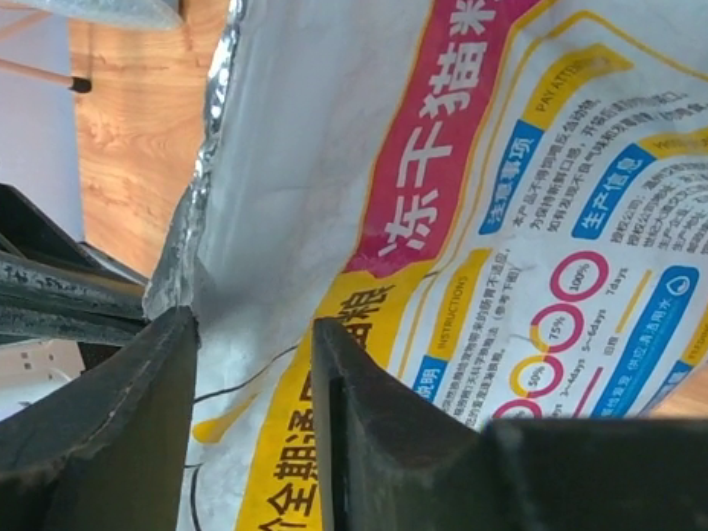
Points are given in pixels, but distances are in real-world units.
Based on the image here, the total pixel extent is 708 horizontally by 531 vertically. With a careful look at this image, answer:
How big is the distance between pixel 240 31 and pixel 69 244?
0.087m

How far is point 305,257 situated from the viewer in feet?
0.497

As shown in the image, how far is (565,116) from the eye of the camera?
0.575 feet

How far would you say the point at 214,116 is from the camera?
0.132 metres

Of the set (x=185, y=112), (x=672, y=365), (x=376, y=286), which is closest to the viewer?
(x=376, y=286)

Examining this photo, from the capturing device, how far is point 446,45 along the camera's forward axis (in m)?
0.149

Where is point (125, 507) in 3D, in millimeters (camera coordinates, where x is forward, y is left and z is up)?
(77, 28, -29)

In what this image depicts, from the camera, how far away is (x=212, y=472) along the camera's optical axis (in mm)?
208

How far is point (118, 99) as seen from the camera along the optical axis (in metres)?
0.755

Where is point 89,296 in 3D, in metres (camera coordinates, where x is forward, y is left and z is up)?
(0.144, 0.061, -0.007)

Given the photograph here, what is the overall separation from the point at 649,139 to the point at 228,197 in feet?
0.376

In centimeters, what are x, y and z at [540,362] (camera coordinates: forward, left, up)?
(22.3, -6.0, -3.1)

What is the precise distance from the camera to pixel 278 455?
216 mm

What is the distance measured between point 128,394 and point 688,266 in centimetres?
18.6

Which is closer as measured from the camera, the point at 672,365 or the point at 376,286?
the point at 376,286

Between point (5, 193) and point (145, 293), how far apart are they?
6.9 centimetres

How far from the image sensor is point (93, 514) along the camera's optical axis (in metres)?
0.065

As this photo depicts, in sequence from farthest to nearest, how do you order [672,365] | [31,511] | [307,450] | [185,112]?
1. [185,112]
2. [672,365]
3. [307,450]
4. [31,511]

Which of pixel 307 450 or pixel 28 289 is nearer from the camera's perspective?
pixel 28 289

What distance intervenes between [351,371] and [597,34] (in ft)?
0.361

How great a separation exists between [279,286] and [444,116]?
0.186 ft

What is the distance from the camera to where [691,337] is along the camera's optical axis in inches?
9.31

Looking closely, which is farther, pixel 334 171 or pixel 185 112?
pixel 185 112
